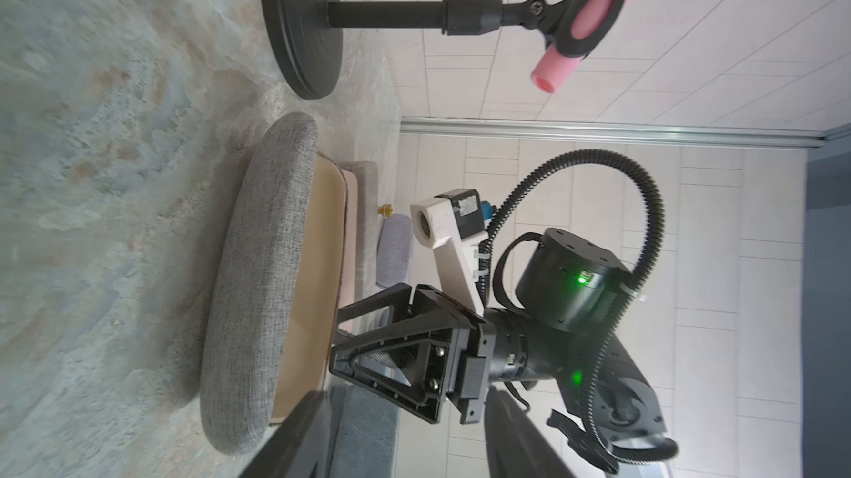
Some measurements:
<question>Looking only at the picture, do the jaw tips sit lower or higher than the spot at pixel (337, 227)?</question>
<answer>Lower</answer>
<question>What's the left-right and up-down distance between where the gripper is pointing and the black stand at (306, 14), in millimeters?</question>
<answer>Left: 70 millimetres, then up: 108 millimetres</answer>
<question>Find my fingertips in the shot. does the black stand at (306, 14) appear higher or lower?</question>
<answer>Higher</answer>
